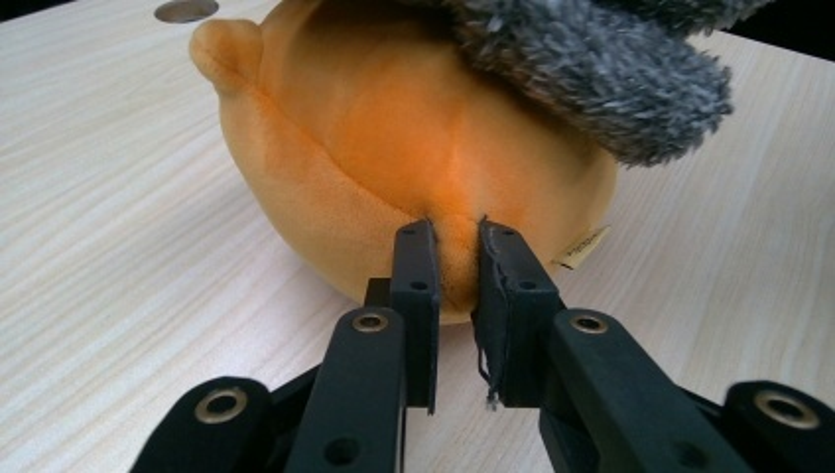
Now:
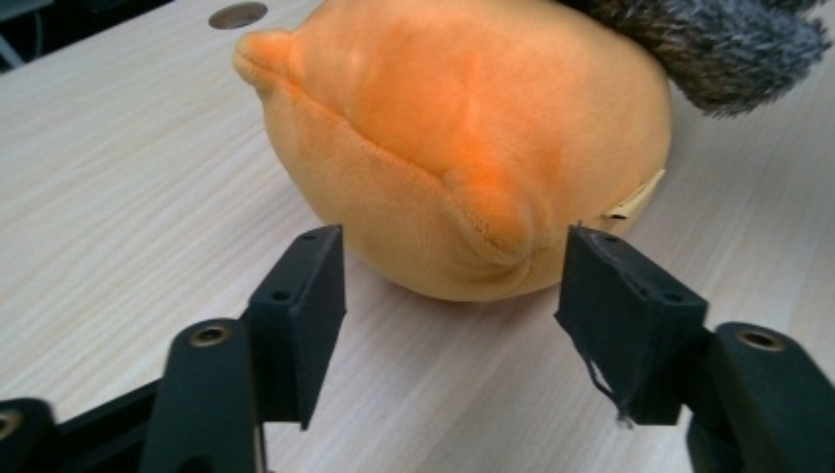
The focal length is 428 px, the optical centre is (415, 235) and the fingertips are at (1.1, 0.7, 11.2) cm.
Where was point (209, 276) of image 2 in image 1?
[144, 277]
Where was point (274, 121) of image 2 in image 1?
[235, 127]
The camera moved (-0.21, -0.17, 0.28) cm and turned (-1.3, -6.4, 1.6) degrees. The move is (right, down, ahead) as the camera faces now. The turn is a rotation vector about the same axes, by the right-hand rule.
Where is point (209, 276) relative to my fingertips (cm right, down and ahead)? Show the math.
Same point in image 1: (144, 277)
Lens distortion: small
Corrected for the turn = (144, 277) rotated by (1.3, 6.4, -1.6) degrees = (208, 271)
Disparity in y = 271 - 276 = -5 px, too small to triangulate
Depth ≈ 18.7 cm
Right of the camera = (x - centre x) × depth / focal length = (209 - 415) × 18.7 / 428 = -9.0 cm
Down from the camera = (y - centre y) × depth / focal length = (276 - 235) × 18.7 / 428 = 1.8 cm
Offset = (right, down, depth) - fingertips = (-9.0, 1.8, 18.7) - (1.1, 0.7, 11.2) = (-10.1, 1.1, 7.5) cm
Between the fingers? no
